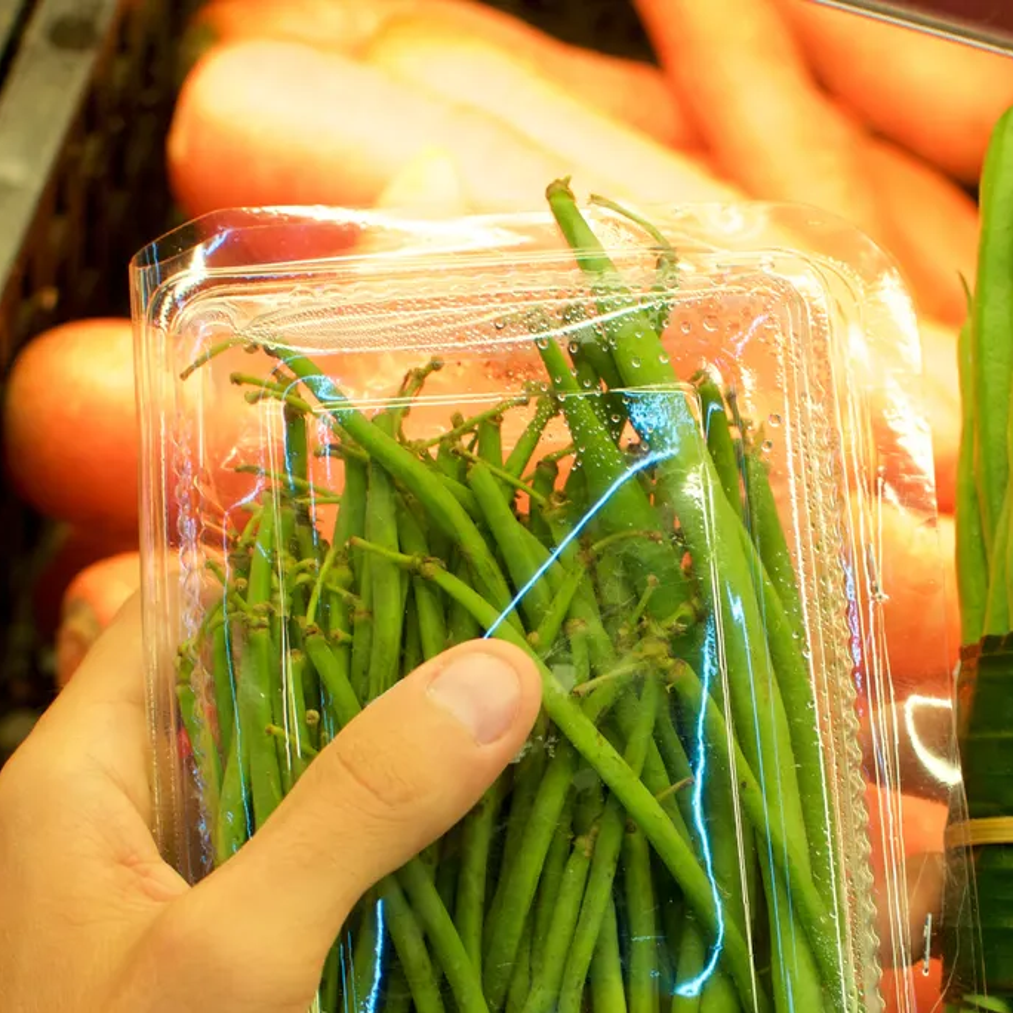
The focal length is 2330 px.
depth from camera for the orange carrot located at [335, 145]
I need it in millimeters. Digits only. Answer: 554
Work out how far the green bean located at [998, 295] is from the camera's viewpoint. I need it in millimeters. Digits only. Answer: 409
